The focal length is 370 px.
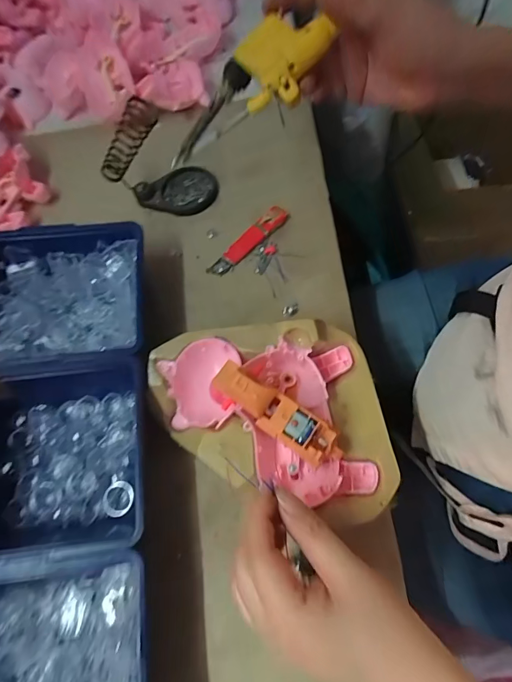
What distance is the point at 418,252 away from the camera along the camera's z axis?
89.1 centimetres

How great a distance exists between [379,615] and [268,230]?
0.344 meters

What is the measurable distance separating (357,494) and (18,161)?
0.515 metres

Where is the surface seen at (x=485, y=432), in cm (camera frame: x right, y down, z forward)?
(18.7, 7.5, 30.2)

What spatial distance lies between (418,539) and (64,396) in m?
0.374

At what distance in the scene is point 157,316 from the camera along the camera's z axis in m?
0.435

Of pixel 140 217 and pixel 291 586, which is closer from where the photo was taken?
pixel 291 586

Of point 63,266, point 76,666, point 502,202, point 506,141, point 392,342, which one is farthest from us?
point 506,141

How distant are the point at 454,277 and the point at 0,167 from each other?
0.542 m

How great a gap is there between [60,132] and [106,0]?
21.4cm

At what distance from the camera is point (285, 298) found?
1.233 ft

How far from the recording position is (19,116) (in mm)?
518

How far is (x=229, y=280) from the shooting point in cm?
39.3

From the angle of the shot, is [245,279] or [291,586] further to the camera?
[245,279]

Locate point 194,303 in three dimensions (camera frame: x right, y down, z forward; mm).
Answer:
(-63, -38, 379)

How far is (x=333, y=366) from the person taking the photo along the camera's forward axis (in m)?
0.322

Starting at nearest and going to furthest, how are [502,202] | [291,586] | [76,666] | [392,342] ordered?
1. [291,586]
2. [76,666]
3. [392,342]
4. [502,202]

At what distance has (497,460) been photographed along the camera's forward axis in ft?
0.968

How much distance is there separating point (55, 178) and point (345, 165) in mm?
549

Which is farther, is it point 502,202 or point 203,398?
point 502,202

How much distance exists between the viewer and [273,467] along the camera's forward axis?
0.899 ft

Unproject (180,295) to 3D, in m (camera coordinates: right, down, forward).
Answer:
(-0.087, -0.053, 0.432)

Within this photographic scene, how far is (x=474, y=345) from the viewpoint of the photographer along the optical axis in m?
0.339
